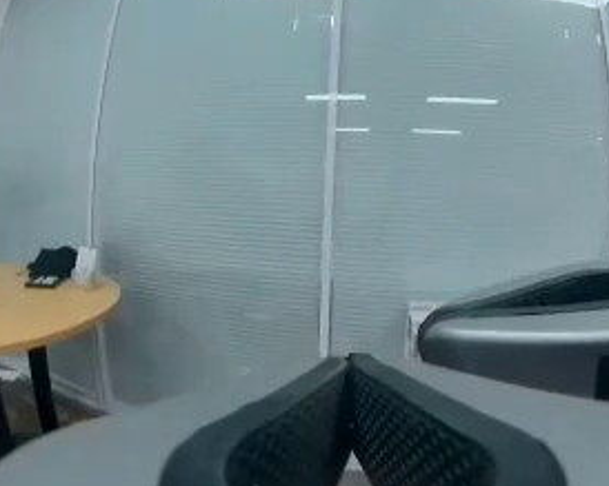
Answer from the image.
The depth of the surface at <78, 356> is 156.5 centimetres.
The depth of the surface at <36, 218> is 151.3 centimetres.
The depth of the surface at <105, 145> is 136.4 centimetres.
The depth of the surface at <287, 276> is 123.9 centimetres.
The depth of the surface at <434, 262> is 112.0 centimetres.
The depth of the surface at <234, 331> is 132.0 centimetres.
